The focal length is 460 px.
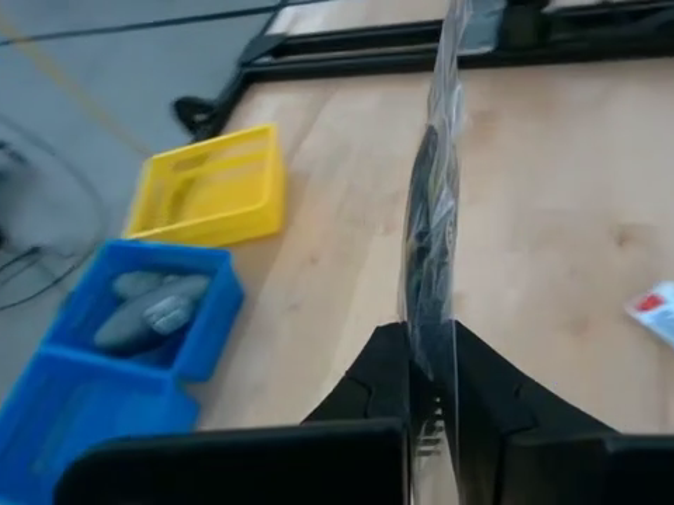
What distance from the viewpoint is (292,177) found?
51.1 cm

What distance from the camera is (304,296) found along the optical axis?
41.7cm

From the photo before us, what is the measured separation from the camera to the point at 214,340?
401 mm

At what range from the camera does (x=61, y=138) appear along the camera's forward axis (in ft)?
8.563

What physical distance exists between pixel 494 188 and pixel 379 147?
0.454 feet

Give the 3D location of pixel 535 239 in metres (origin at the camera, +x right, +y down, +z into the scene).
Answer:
(0.166, -0.011, 0.365)

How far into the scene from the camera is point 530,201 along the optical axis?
0.387 metres

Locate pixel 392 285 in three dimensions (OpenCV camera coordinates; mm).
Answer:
(49, 28, 390)

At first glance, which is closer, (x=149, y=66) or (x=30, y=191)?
(x=30, y=191)

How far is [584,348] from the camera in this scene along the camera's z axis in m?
0.305

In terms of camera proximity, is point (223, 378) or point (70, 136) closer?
point (223, 378)

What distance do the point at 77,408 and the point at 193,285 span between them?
0.163m

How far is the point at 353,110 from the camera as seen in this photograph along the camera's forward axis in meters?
0.540

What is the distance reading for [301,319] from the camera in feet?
1.329

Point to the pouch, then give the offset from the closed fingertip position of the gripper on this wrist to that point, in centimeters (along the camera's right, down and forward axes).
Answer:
(433, 344), offset (-0.2, -0.2, -2.0)

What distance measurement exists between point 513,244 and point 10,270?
2.293m

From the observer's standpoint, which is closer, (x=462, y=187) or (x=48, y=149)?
(x=462, y=187)

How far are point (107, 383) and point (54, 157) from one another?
251.5 cm
